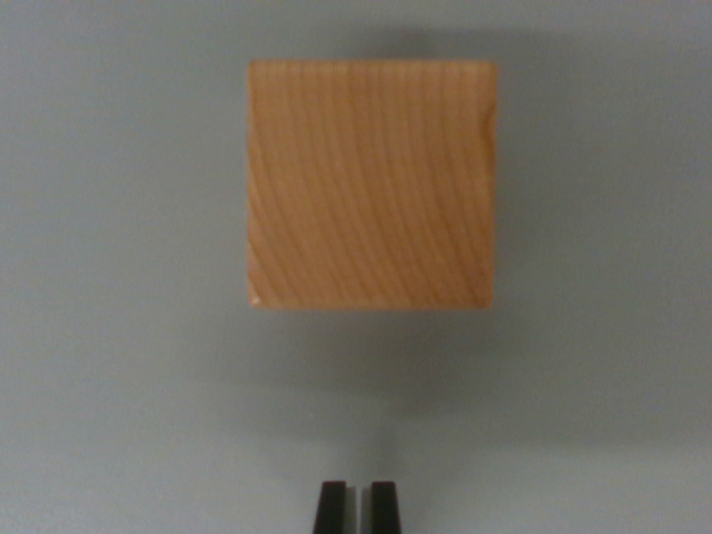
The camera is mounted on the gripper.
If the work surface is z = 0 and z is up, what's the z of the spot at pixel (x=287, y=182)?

approximately 4 centimetres

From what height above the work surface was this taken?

approximately 16 centimetres

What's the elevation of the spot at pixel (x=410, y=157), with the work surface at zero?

approximately 4 centimetres

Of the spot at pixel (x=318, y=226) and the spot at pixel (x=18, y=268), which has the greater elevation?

the spot at pixel (x=318, y=226)

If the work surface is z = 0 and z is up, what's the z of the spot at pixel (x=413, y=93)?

approximately 4 centimetres

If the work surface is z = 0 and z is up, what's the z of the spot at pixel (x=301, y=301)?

approximately 4 centimetres

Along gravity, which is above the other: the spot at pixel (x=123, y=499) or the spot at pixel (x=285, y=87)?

the spot at pixel (x=285, y=87)

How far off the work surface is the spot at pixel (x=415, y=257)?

approximately 4 centimetres

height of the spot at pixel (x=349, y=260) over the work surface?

approximately 4 centimetres

